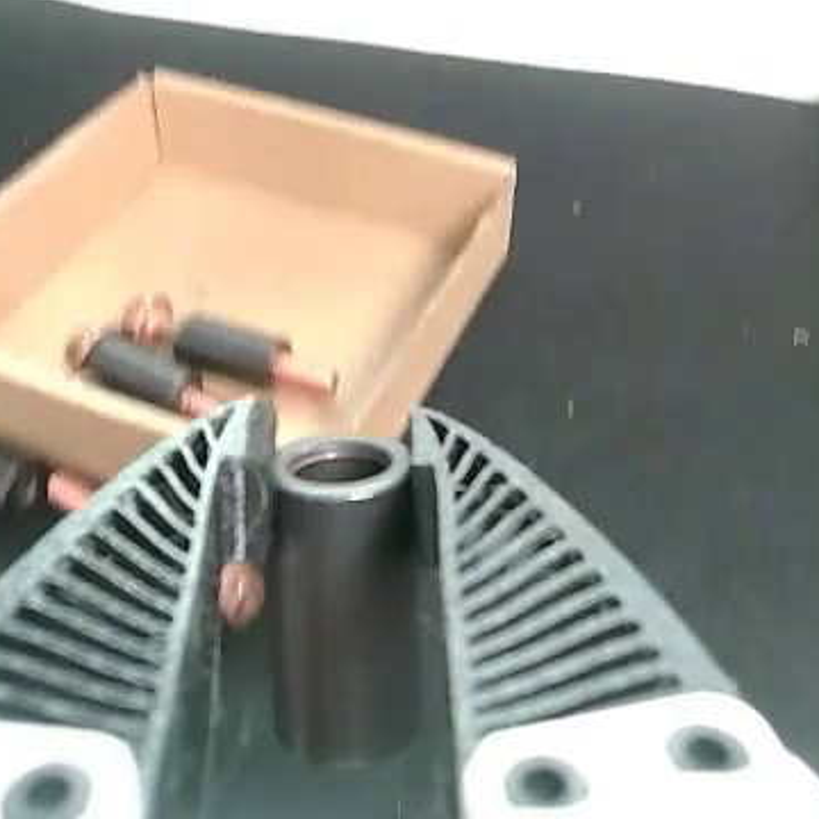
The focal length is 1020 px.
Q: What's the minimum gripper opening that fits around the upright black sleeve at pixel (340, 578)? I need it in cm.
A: 1.8
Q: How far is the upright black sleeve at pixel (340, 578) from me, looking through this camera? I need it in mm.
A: 126
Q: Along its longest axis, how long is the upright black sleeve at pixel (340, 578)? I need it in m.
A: 0.041
